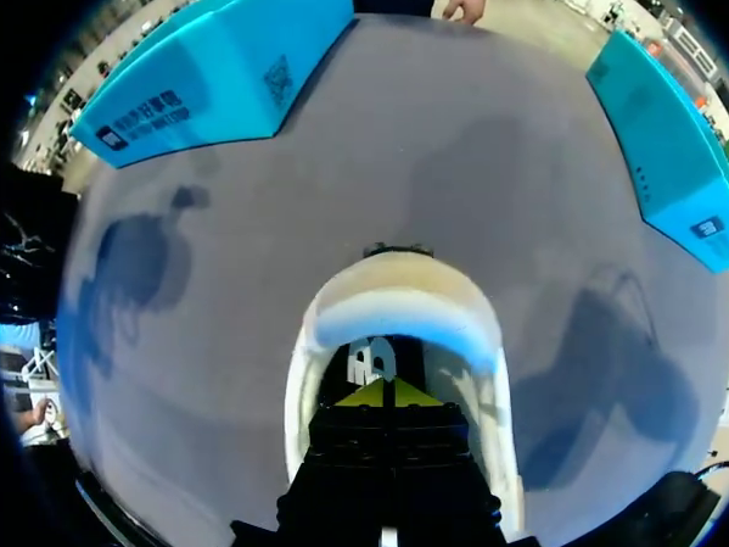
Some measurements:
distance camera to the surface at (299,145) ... 20 cm
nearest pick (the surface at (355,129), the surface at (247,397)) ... The surface at (247,397)
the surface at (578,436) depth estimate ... 13 cm
